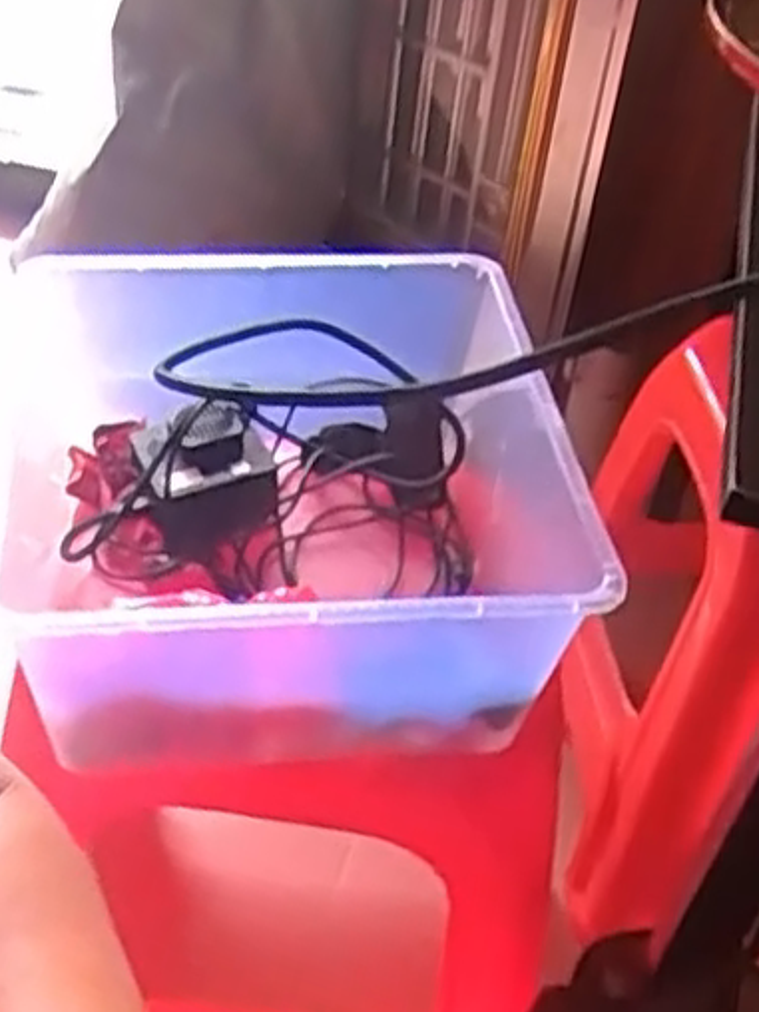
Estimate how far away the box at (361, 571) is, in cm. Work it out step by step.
Edges: (0, 571), (624, 571)
Real size ~ 36.4 cm
Size in the image = 624 - 0 = 624 px
Focal length ~ 1270 px
Depth = focal length * real size / size in the image = 1270 * 36.4 / 624 = 74.1 cm
